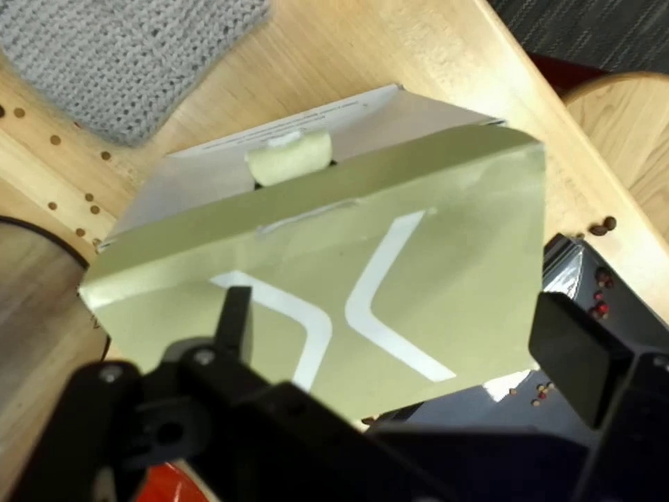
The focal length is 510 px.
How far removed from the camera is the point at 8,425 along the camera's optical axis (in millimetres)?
246

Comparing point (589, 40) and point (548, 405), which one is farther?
point (589, 40)

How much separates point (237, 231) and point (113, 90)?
0.17 metres

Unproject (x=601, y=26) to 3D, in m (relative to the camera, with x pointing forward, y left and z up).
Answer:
(1.391, -0.696, 0.588)

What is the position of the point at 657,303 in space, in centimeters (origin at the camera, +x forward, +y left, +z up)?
(43.1, -26.0, -4.3)

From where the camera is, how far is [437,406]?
0.43 metres

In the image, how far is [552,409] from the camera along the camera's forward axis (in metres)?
0.45

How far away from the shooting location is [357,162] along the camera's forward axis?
188 millimetres

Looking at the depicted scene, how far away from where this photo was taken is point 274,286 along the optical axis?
0.17m

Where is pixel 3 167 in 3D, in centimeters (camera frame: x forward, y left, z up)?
(31.5, 21.2, 5.4)

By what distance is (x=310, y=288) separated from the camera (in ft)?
0.58

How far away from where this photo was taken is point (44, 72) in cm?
27.2

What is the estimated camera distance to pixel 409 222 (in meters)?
0.17

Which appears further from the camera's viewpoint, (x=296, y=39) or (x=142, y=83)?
(x=296, y=39)

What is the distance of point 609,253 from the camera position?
405mm

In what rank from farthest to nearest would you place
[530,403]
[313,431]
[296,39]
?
[530,403]
[296,39]
[313,431]

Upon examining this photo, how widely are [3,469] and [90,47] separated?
0.718ft

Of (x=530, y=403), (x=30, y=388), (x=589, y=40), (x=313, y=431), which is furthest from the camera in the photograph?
(x=589, y=40)

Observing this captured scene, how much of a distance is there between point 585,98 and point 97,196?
0.64 metres

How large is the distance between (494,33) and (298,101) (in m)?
0.13

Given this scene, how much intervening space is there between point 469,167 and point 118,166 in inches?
9.69

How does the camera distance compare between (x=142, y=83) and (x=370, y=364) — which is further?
(x=142, y=83)

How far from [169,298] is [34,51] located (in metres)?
0.19
